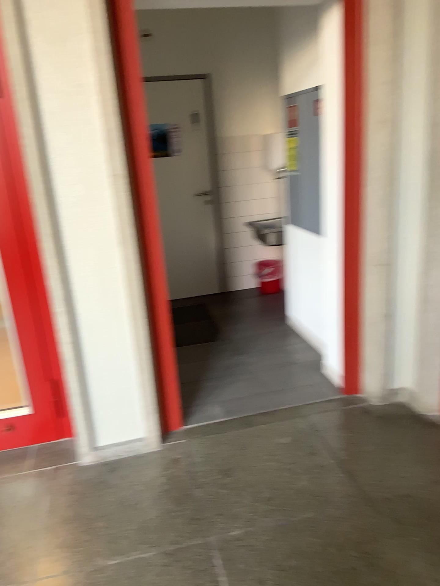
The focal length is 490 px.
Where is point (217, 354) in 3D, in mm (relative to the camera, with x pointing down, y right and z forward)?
(461, -23, 3523)

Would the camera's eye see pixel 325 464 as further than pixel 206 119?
No

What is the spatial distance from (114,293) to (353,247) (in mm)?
1274

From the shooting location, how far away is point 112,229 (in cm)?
218

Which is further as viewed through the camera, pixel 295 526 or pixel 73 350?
pixel 73 350

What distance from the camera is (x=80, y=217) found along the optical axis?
214 cm

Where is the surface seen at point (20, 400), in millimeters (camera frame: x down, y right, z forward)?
(571, -1045, 2535)

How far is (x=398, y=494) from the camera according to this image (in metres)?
2.05

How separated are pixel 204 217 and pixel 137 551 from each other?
3.33 m

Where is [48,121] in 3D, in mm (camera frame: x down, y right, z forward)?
(-697, -708, 1991)

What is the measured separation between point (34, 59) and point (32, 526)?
1.91 meters

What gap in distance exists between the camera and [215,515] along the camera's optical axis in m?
2.02

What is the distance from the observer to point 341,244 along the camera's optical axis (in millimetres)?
2639

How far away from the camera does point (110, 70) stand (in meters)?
1.98

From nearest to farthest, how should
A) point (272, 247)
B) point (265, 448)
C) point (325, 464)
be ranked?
point (325, 464) → point (265, 448) → point (272, 247)

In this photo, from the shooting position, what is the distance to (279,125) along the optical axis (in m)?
4.48

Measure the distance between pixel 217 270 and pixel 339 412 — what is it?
248cm

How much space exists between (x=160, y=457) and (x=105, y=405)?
1.24ft

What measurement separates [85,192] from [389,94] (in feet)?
4.89

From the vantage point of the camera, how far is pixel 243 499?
2094mm

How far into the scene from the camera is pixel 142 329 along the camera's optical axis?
7.63 feet

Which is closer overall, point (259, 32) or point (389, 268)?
point (389, 268)

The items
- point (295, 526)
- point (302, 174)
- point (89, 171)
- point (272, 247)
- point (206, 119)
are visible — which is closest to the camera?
point (295, 526)
